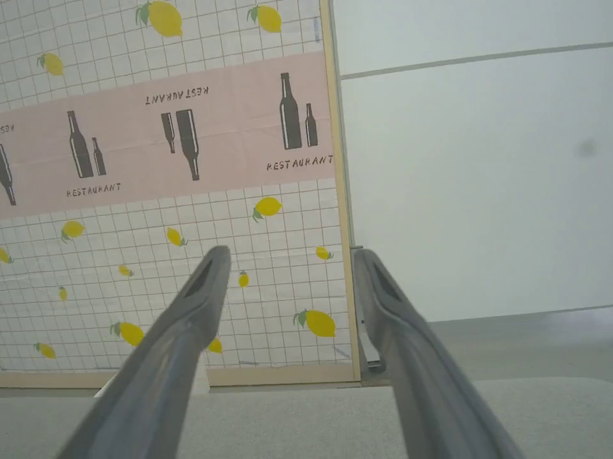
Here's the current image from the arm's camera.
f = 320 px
> depth of the plain white wall at 511,160
935 mm
> From the camera's point of view, how much farther is pixel 91,328 than pixel 10,131?
131 mm
> How far into the scene is pixel 215,65, counting from the camera?
749 mm
> Find the real distance, not the image one, between pixel 599,236 and the plain white wall at 511,160.
361 mm
> How far into the scene is pixel 599,236, counting from the camera?
972 mm
> How much distance separates the camera from pixel 564,322?
1026 mm
